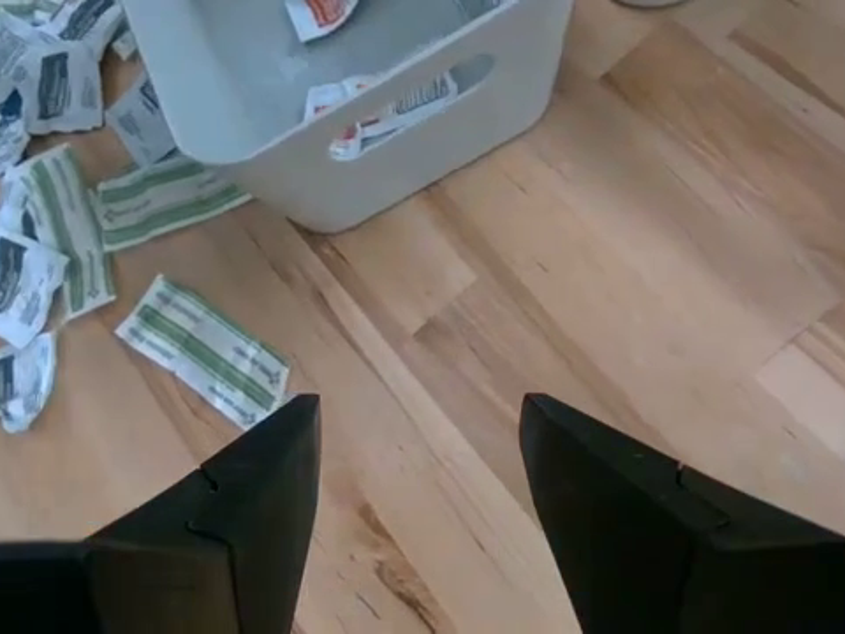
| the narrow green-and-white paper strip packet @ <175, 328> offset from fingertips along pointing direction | 13 centimetres |
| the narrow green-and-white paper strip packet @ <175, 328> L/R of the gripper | left |
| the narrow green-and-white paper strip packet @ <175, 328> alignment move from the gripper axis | 10 centimetres to the left; 4 centimetres down |
